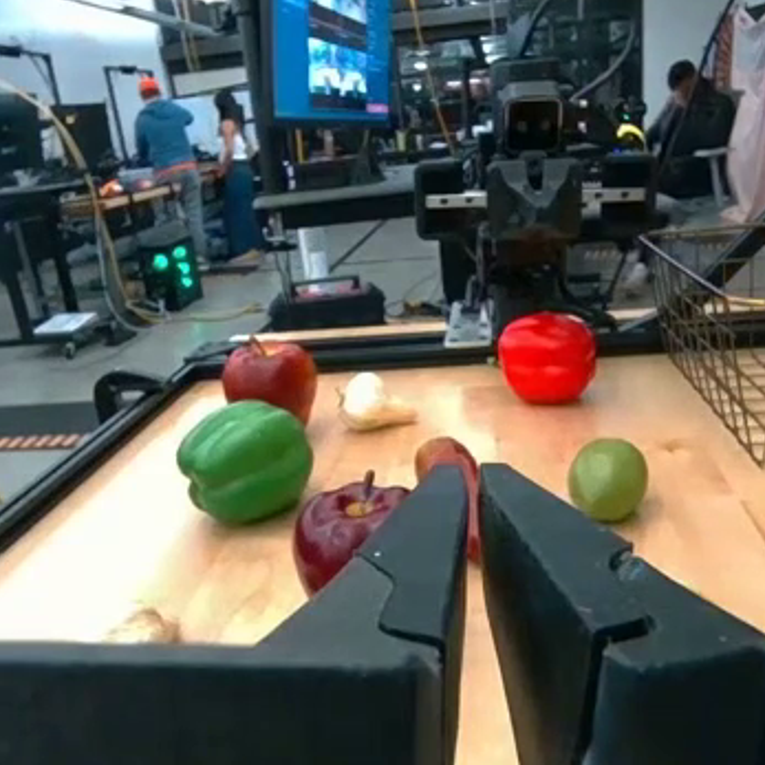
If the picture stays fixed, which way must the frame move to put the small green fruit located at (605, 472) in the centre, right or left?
right

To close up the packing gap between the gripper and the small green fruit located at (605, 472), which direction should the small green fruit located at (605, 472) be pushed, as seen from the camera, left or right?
left

